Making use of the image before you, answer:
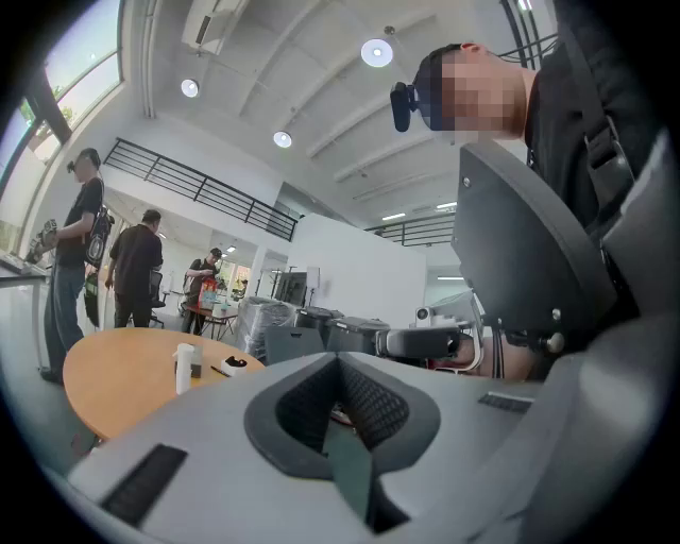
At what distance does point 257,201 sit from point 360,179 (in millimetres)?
5410

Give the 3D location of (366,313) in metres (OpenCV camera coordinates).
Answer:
(0.579, 0.997, 3.417)

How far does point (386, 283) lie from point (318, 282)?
171.7 cm

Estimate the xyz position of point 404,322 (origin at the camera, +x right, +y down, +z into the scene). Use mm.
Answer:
(1212, 1011, 2800)

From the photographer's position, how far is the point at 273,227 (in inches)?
252.31

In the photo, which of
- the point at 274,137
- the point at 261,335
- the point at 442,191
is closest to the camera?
the point at 261,335

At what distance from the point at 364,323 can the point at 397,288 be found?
1.25 meters

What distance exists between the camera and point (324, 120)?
5.11 meters

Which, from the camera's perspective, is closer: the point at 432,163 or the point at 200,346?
the point at 200,346

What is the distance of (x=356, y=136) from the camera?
569.4cm

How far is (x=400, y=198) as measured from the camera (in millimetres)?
8636

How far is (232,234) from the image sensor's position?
16.675 ft

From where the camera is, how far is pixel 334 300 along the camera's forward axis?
13.684 ft

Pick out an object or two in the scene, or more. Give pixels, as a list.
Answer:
- spray bottle [185,367]

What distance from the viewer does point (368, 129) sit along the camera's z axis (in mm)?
5264

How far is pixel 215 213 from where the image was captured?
4623mm

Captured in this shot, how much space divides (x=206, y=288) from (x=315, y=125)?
23.478 ft

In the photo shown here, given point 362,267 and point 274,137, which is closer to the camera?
point 362,267
